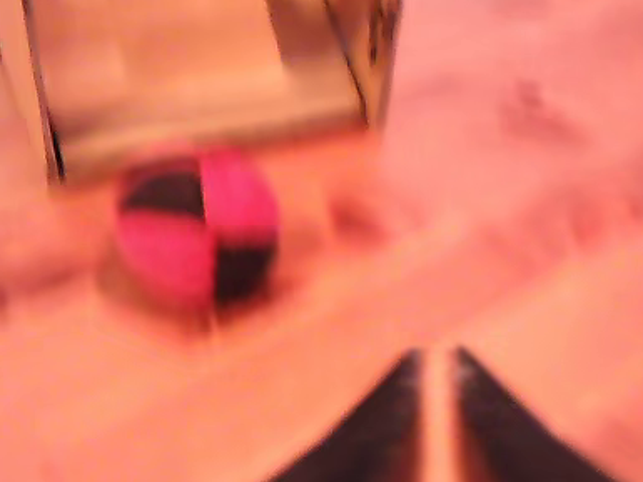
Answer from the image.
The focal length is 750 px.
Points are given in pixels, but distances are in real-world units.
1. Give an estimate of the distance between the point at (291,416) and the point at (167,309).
Around 6.1 centimetres.
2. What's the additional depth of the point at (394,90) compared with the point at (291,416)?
Around 14.2 centimetres, I think.
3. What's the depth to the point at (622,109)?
The depth is 39.4 centimetres.
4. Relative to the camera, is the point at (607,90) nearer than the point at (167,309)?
No
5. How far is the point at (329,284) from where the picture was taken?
I'd estimate 28.9 centimetres.
